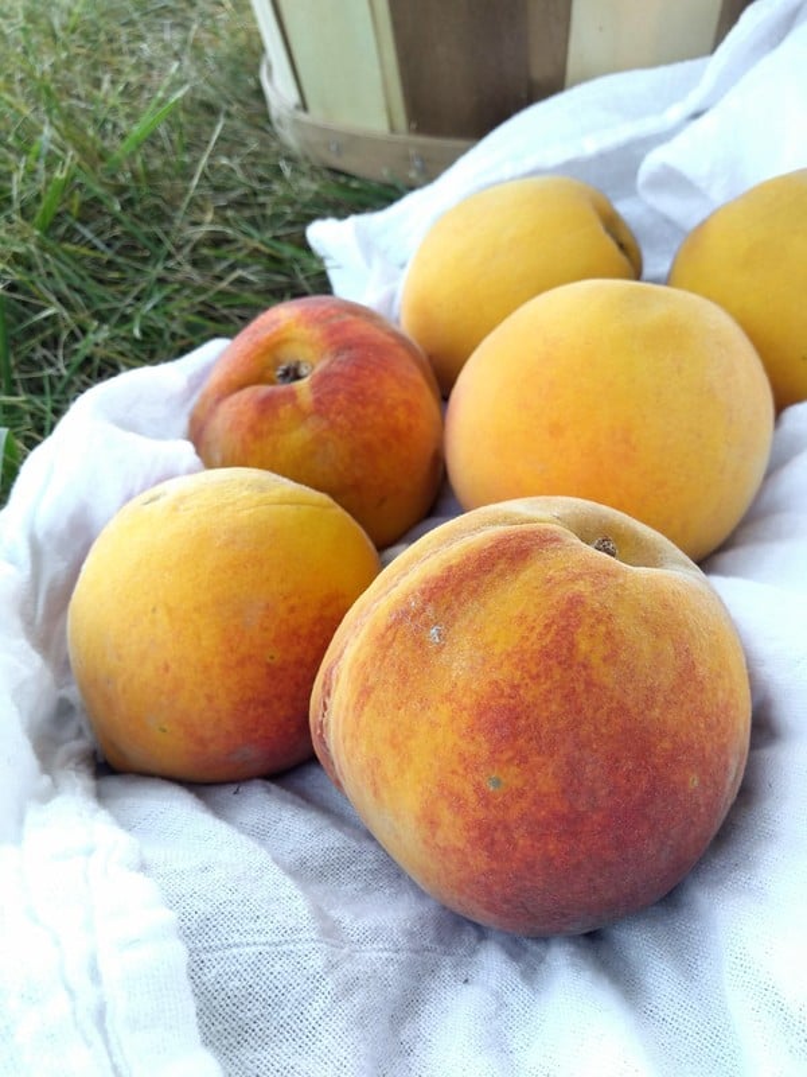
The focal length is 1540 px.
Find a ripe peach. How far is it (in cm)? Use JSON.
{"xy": [537, 712], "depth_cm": 26.6}
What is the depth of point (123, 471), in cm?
35.7
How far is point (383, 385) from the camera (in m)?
0.36
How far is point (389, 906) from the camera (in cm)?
29.5
